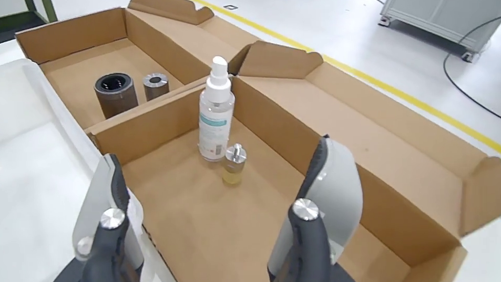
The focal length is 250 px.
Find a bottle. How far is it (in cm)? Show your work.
Location: (216, 102)
Opposite edges: (199, 108), (233, 109)
Size in pixels = sqrt((233 - 199)^2 + (109 - 108)^2) = 34 px
Actual size ≈ 3.9 cm
Distance = focal length * actual size / size in pixels = 250 * 3.9 / 34 = 28.7 cm
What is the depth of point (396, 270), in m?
0.263
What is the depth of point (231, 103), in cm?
28.6
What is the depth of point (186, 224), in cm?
28.7
